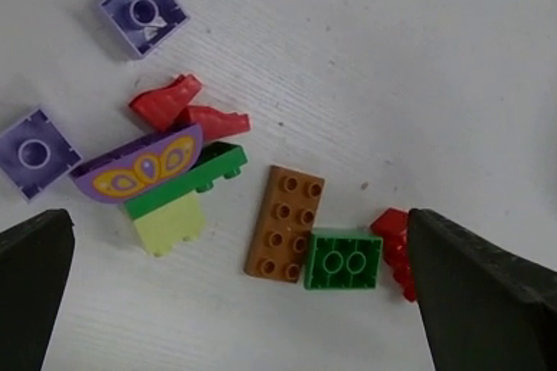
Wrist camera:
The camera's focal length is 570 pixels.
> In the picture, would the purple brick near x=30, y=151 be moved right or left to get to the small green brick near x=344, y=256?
Right
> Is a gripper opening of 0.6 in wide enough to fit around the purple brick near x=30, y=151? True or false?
False
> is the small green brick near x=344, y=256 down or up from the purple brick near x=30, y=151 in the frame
Down
